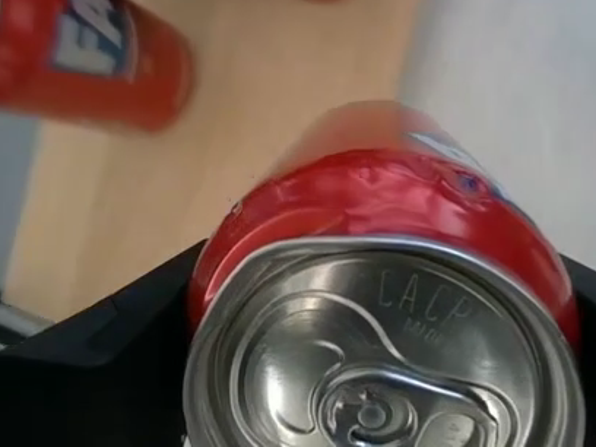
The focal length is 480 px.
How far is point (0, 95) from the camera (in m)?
0.160
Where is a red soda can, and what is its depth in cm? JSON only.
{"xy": [380, 294], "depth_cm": 7.2}
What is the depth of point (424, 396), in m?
0.072
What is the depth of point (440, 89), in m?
0.369
